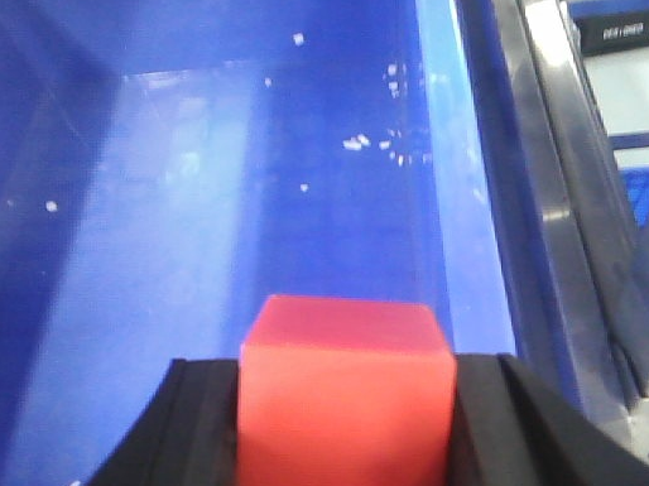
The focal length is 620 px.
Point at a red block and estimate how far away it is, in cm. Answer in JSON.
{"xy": [347, 383], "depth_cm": 9.4}
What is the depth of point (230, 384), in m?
0.099
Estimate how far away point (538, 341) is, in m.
0.399
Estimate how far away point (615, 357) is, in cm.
32.5
